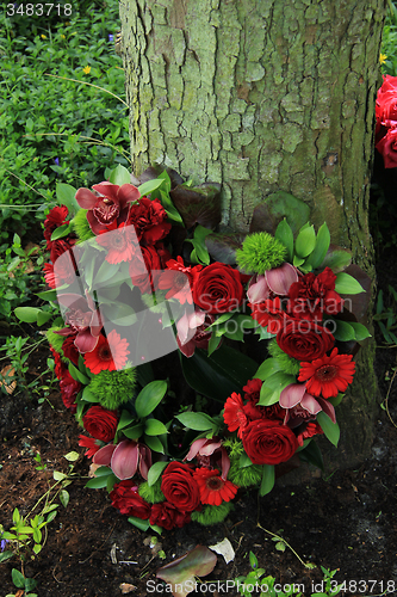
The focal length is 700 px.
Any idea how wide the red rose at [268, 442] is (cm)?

6.9 cm or so.

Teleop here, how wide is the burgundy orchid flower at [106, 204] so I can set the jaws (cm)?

I'd put it at 6.9 cm.

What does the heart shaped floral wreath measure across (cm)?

It measures about 44.5 cm.

